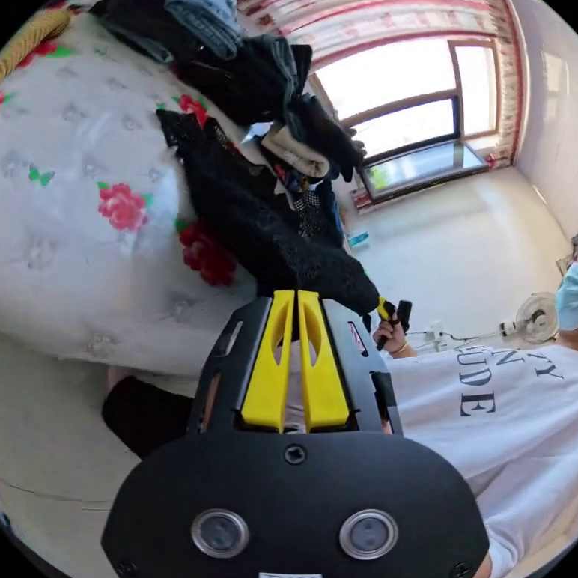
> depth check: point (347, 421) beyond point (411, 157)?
nope
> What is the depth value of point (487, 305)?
140 cm
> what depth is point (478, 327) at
140 cm
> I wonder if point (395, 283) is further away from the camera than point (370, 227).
nope
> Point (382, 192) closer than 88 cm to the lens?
nope
